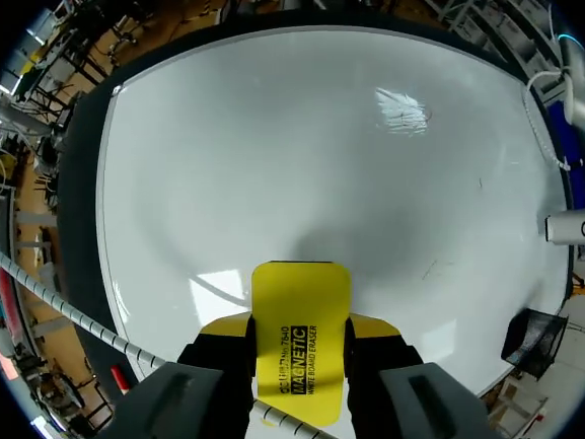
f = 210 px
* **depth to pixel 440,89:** 18 centimetres.
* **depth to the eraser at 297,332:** 9 centimetres.
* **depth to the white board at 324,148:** 18 centimetres.
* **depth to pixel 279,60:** 19 centimetres.
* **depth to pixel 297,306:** 9 centimetres.
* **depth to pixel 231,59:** 19 centimetres.
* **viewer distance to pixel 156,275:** 17 centimetres.
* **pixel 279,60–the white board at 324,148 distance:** 12 centimetres.
